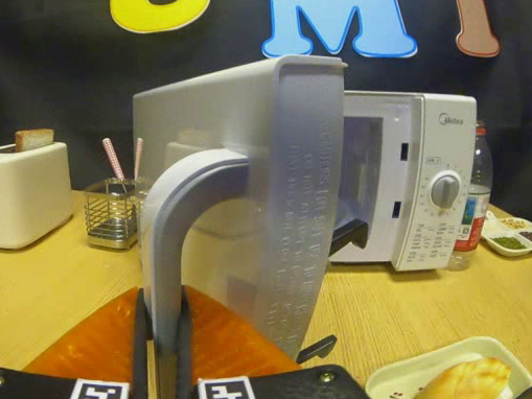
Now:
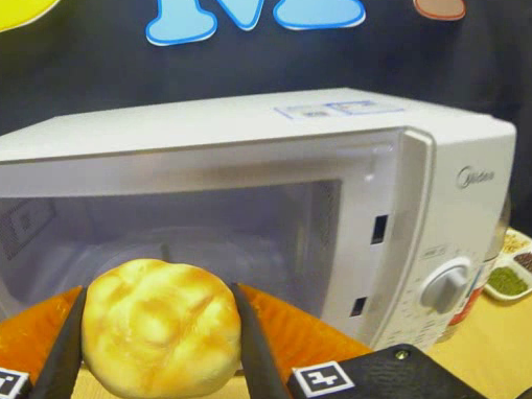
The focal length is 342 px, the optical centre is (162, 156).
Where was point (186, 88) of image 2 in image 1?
hidden
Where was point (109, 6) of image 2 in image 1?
[237, 25]
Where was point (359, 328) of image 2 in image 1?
[396, 227]
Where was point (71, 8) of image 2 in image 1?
[206, 22]
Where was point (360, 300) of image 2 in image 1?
[396, 203]
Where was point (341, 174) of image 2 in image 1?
[381, 116]
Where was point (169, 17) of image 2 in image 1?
[279, 38]
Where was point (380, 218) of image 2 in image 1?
[404, 145]
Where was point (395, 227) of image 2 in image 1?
[412, 151]
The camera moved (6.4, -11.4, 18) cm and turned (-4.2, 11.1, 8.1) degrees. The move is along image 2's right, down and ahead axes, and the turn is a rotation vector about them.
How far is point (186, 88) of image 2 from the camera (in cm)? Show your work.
Match in image 1: hidden, so can't triangulate
Estimated depth: about 50.5 cm
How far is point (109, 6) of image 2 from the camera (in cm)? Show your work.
Match in image 1: (237, 25)
Lens distortion: too large to triangulate
Estimated depth: about 48.9 cm
